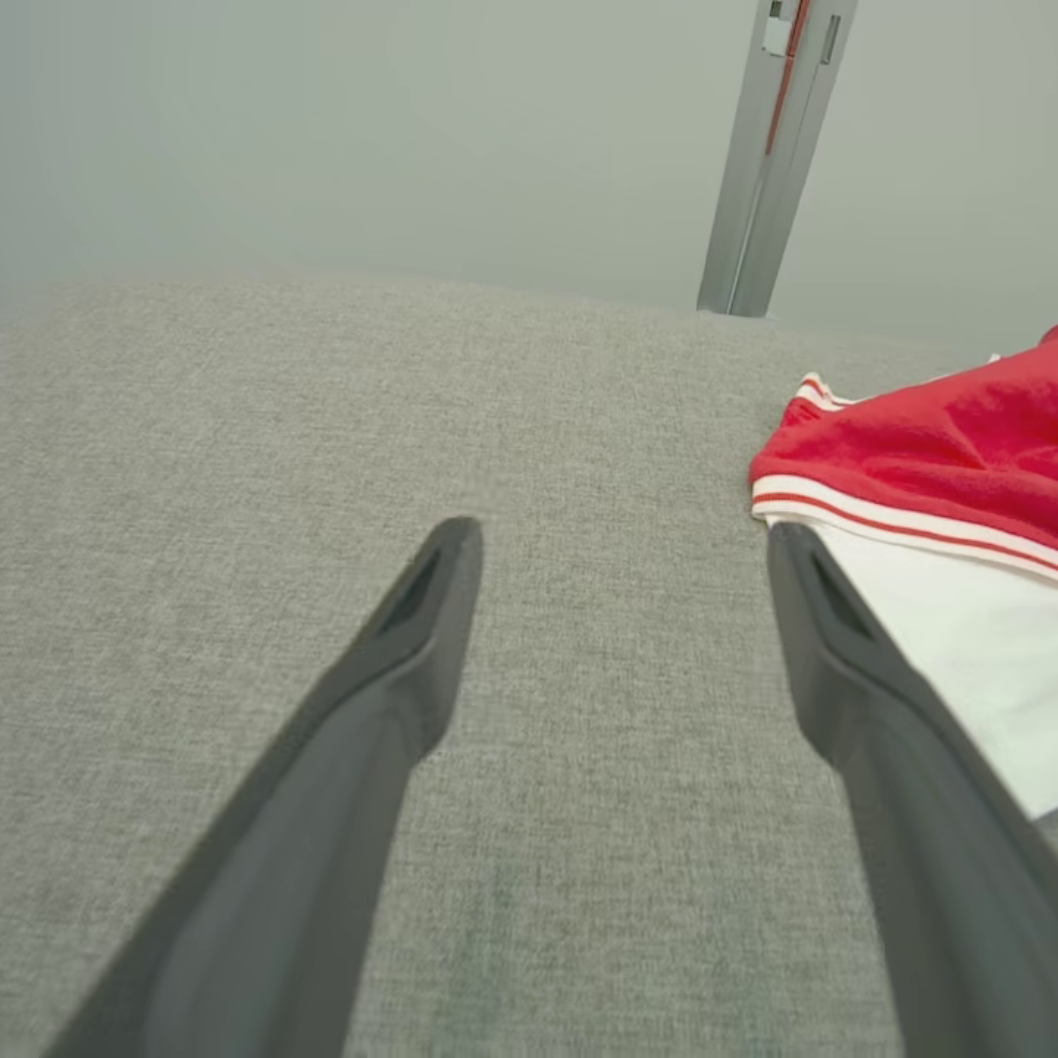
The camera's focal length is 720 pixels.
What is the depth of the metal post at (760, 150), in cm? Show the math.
Real size ≈ 7.3 cm
Opposite edges: (731, 143), (811, 163)
Size in pixels = √((811 - 731)² + (163 - 143)²) = 82 px
Distance = focal length × real size / size in pixels = 720 × 7.3 / 82 = 64.1 cm
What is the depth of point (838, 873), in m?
0.16
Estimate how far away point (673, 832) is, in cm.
16.1
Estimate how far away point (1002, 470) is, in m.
0.25
